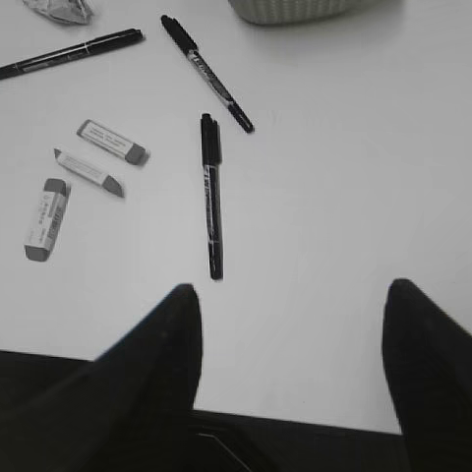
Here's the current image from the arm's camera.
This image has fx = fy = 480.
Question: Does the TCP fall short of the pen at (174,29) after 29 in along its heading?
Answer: no

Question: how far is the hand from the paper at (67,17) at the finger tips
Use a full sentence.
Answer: The Euclidean distance from the gripper fingertips to the paper at (67,17) is 17.1 in.

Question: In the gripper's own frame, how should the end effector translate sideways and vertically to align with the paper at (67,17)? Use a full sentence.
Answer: Aligning the claw with the paper at (67,17) in the gripper's frame takes 7.8 in left and 2.2 in up.

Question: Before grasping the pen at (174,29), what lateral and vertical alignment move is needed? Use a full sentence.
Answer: The planar move that aligns the end effector with the pen at (174,29) is 4.0 in left and 1.8 in up.

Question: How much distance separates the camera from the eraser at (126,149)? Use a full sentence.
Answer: The camera is separated from the eraser at (126,149) by 15.7 in.

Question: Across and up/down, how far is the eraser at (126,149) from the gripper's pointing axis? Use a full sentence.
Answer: The alignment correction needed for the eraser at (126,149) in the gripper frame is 5.3 in left and 1.6 in down.

